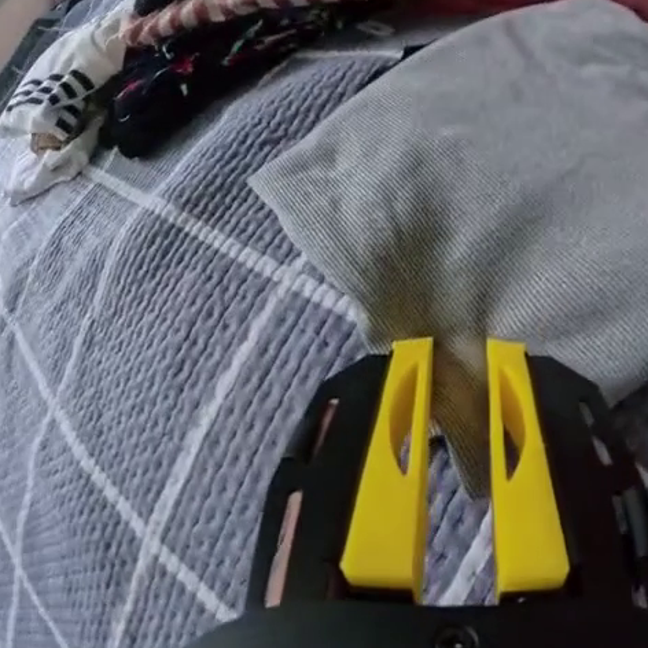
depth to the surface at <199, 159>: 11.5 in
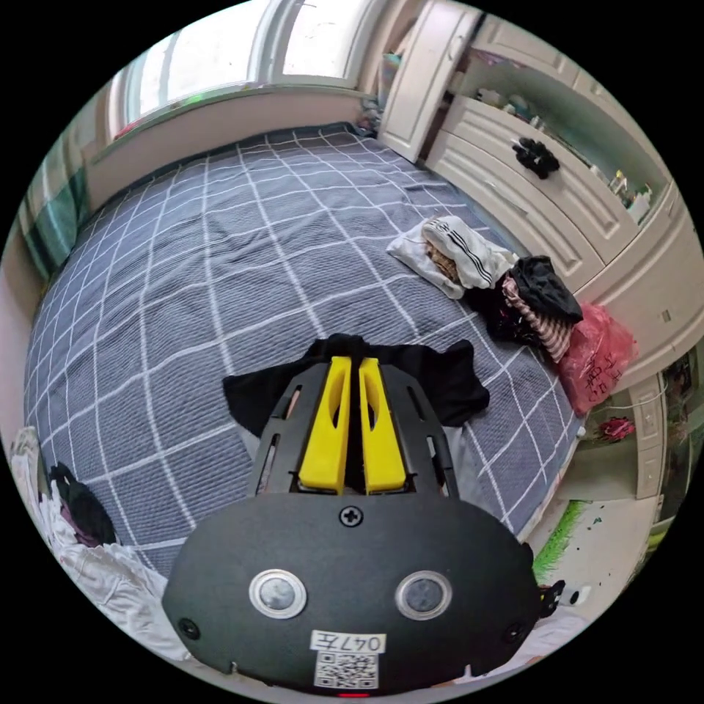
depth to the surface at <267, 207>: 20.7 in
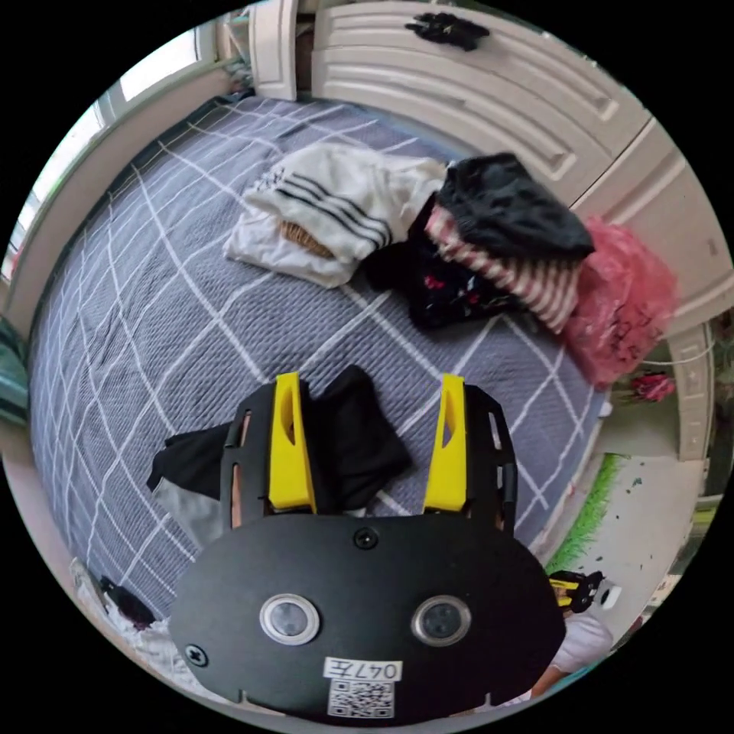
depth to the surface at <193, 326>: 11.3 in
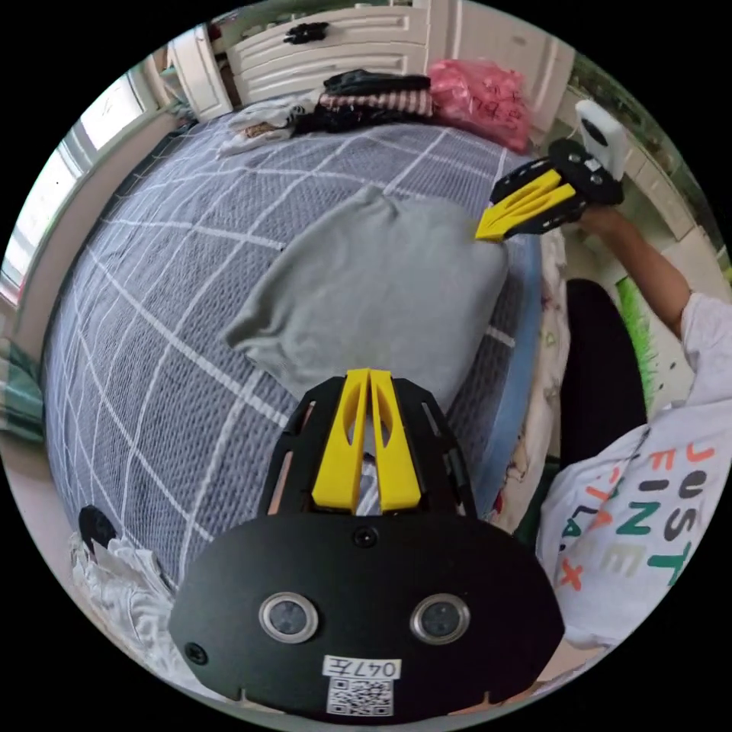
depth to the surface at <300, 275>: 8.7 in
